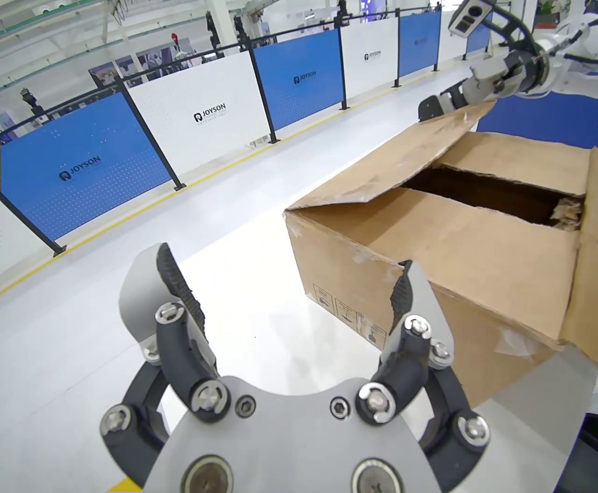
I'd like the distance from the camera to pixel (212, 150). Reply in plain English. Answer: I'd say 275 cm.
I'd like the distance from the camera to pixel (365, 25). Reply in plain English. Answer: I'd say 310 cm.
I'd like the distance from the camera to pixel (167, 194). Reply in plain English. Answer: I'd say 257 cm.
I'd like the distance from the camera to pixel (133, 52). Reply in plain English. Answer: I'd say 544 cm.
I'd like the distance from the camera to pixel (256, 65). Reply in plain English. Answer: I'd say 262 cm.
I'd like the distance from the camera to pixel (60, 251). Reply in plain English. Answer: I'd say 215 cm.
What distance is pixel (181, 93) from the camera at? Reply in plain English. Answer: I'd estimate 231 cm.
